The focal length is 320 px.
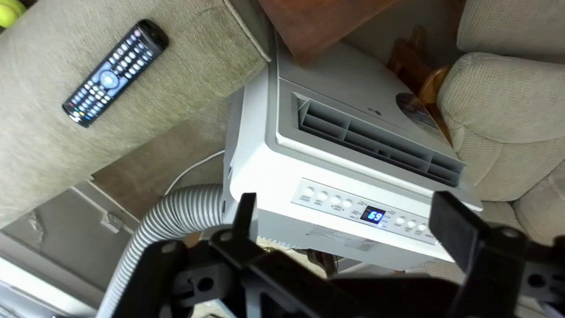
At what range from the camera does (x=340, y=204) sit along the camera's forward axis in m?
0.539

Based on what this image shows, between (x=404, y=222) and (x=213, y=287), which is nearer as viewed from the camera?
(x=213, y=287)

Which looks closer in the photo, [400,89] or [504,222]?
[400,89]

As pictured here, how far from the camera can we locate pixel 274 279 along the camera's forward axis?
0.281 ft

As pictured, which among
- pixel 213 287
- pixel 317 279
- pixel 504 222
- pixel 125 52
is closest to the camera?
pixel 317 279

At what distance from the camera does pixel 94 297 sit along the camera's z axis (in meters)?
1.263

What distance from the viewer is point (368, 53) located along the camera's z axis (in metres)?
1.229

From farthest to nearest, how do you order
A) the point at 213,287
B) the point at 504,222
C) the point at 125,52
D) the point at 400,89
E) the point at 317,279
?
the point at 504,222, the point at 400,89, the point at 125,52, the point at 213,287, the point at 317,279

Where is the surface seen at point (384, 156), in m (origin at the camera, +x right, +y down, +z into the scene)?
(0.180, -0.009, 0.585)

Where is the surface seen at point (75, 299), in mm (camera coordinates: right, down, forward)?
(-769, 505, 1188)

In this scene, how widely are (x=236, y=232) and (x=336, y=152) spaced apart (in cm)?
42.4

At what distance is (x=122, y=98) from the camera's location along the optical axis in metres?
0.542

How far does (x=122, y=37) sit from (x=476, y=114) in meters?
0.860

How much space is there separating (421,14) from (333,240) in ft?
3.125

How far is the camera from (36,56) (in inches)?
19.93

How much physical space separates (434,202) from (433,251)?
0.527 m

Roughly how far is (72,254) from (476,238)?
149.9 cm

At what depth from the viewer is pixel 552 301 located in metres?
0.112

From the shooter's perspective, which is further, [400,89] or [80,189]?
[80,189]

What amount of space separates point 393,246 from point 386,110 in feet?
1.001

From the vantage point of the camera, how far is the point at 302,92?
2.059ft

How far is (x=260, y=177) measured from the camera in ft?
1.632

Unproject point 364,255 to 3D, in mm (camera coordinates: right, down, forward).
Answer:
(166, 196, 674)
